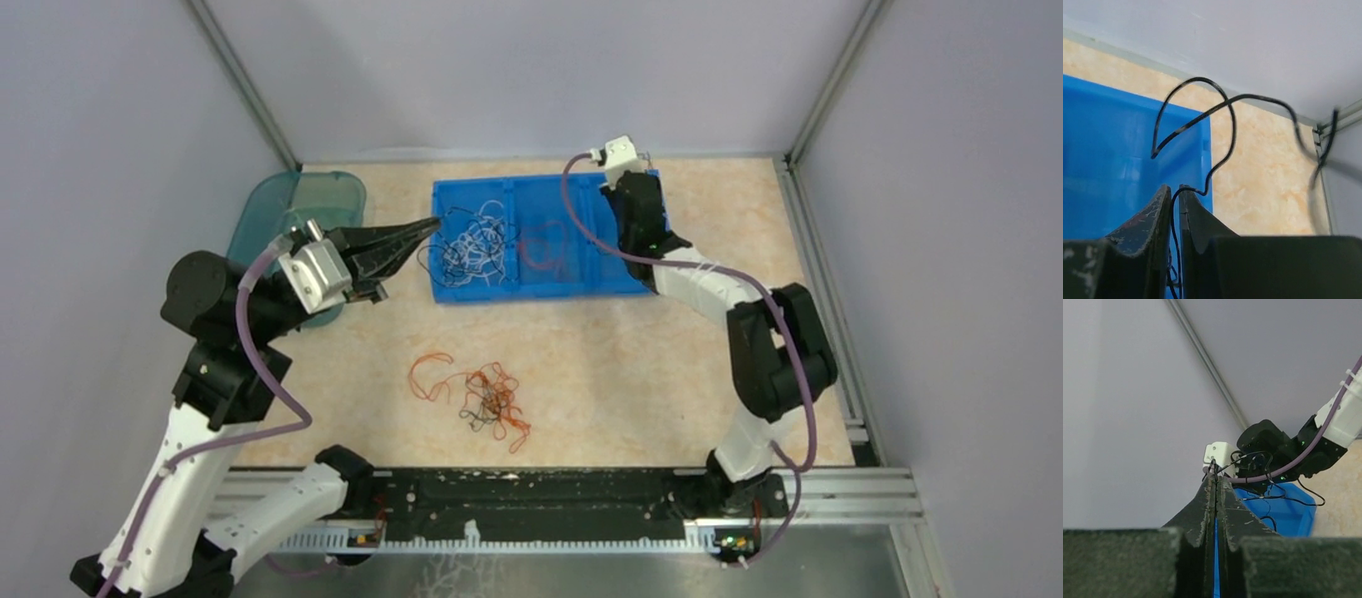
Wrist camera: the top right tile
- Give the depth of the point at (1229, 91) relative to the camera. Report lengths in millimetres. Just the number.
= 495
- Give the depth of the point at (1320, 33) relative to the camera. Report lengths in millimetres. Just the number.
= 400
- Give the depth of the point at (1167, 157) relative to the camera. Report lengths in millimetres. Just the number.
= 318
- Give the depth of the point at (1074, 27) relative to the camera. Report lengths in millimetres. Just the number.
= 372
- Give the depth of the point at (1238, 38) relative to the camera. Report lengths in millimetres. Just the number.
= 404
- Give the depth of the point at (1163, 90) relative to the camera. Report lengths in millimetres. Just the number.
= 402
